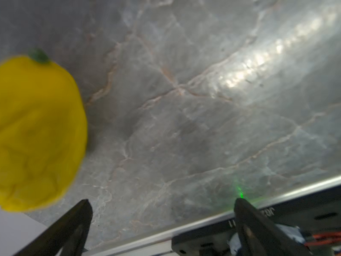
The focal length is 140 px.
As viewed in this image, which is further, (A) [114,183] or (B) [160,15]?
(A) [114,183]

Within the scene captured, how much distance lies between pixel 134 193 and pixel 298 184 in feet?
0.482

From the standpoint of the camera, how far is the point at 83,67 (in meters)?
0.084

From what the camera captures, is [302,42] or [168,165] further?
[168,165]

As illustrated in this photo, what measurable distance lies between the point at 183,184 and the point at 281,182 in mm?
80

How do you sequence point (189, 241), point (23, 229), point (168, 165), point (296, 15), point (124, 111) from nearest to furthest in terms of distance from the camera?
point (296, 15) < point (124, 111) < point (168, 165) < point (189, 241) < point (23, 229)

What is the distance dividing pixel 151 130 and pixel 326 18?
0.341 feet

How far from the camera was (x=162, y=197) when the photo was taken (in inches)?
5.69

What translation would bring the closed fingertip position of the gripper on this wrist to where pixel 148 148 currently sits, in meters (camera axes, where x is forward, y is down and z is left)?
(0.019, -0.035, 0.010)

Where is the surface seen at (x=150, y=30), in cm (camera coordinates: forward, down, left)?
(7.4, -4.8, 1.1)

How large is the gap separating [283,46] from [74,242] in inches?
5.90

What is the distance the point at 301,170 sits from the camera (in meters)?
0.119

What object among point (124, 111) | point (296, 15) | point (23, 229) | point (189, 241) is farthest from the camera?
point (23, 229)

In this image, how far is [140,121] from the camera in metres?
0.102

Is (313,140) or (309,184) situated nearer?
(313,140)

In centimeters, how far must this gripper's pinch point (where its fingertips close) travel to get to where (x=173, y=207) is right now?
6.5

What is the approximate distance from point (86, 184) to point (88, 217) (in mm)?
61

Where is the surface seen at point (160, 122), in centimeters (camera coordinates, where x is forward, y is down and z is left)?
(10.2, -0.4, 0.8)

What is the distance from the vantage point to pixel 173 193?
14.1cm

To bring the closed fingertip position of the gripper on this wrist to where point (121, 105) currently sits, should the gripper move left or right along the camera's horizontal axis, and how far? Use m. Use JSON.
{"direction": "left", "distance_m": 0.025}

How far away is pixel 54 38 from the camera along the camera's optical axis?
7.7 centimetres

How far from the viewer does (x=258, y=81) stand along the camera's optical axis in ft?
0.284

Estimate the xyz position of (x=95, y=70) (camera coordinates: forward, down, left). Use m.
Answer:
(0.085, -0.033, 0.047)

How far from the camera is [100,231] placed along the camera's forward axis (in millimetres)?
189

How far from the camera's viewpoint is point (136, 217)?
0.545 ft

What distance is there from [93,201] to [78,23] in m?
0.157

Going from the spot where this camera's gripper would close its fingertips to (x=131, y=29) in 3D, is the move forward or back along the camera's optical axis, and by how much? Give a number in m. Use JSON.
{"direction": "back", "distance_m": 0.020}
